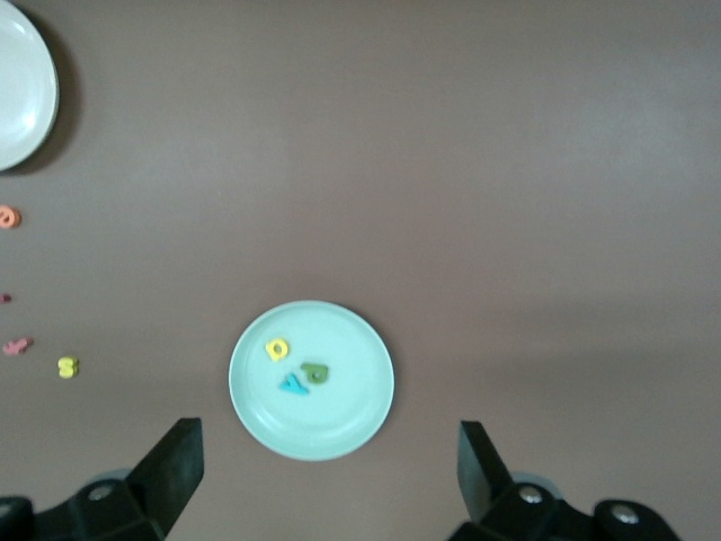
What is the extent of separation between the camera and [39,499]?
23.01 inches

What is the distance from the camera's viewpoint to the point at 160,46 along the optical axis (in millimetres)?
501

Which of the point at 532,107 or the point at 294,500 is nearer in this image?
the point at 532,107

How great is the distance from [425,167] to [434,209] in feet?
0.161

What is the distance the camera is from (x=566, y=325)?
520 millimetres

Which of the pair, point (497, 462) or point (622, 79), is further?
point (622, 79)

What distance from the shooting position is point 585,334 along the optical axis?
0.521 m

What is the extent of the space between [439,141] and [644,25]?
0.833ft

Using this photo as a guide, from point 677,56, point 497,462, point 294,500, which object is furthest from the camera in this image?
point 294,500

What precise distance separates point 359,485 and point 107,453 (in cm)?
33.6

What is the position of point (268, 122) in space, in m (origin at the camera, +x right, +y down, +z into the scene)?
(-0.110, -0.175, 0.506)

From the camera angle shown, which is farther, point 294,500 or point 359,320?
point 294,500

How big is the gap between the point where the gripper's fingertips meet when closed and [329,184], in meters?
0.386

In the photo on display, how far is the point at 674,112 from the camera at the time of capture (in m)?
0.485

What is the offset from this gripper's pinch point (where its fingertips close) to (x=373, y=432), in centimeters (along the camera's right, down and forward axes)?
(2.3, 13.2, 35.9)

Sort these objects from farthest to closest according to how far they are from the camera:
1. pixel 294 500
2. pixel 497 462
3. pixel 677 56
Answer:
1. pixel 294 500
2. pixel 677 56
3. pixel 497 462

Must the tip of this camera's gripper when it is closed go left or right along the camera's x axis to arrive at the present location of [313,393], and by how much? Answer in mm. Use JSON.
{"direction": "left", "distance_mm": 51}

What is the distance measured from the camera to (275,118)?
506 mm

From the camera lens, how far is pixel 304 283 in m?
0.529

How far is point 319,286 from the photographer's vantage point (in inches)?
20.82

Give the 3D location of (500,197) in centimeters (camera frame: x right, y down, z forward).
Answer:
(15.9, -8.7, 50.5)

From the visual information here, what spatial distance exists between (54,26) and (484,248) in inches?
22.23

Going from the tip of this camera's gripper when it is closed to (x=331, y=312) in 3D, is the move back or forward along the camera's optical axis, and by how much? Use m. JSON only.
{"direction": "forward", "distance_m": 0.355}

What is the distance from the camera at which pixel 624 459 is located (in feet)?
1.764

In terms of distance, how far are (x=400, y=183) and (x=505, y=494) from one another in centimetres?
43.2

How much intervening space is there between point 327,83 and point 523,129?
9.05 inches

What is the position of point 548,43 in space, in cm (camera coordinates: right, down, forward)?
(20.6, -25.5, 48.2)
